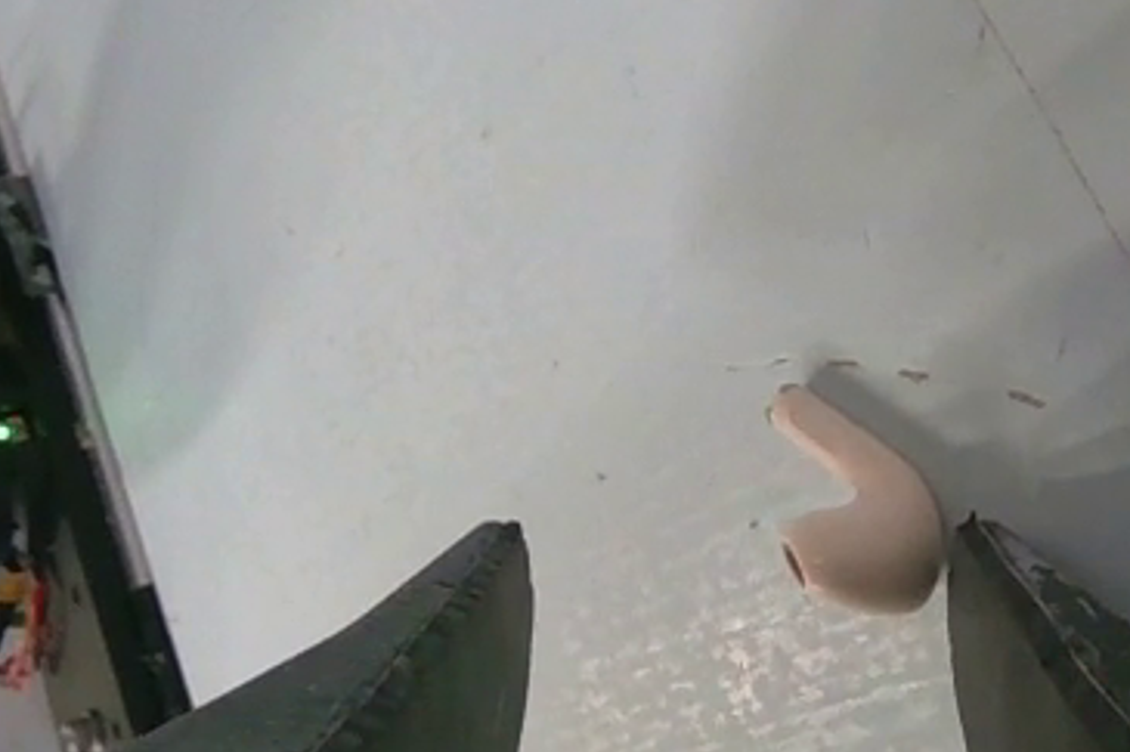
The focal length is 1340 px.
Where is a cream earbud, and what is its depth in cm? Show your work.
Position in the image: (868, 543)
Opposite edges: (849, 419), (868, 610)
Size in the image = sqrt((868 - 849)**2 + (610 - 419)**2) = 192 px
Actual size ~ 2.3 cm
Depth = focal length * actual size / size in the image = 1340 * 2.3 / 192 = 16.1 cm
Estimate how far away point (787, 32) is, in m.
0.158
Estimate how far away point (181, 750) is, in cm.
8.4
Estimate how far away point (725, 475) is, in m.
0.179
